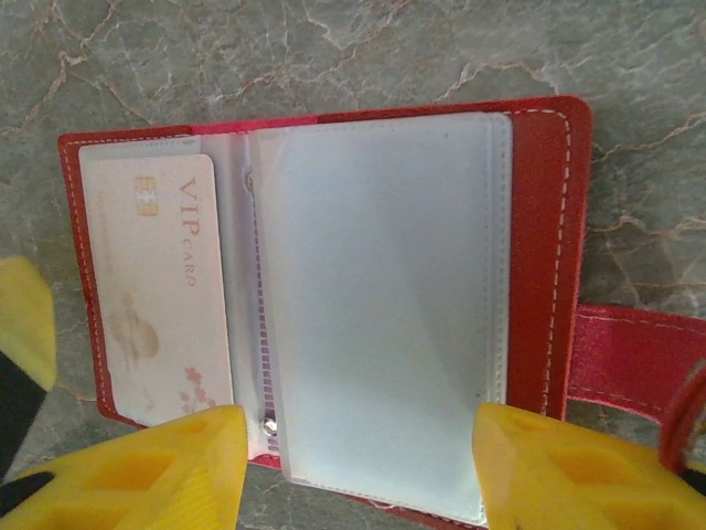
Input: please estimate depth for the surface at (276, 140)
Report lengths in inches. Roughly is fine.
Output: It's 4 inches away.
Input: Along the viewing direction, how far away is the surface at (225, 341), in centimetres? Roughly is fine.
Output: 12 centimetres from the camera.
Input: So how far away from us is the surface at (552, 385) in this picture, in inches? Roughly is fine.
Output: The camera is 4 inches from the surface at (552, 385).
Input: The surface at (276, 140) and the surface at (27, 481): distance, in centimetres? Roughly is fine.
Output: ~8 centimetres
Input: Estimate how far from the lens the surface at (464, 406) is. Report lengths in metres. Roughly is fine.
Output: It's roughly 0.10 metres from the lens.
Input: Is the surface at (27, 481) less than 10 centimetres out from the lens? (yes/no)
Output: yes
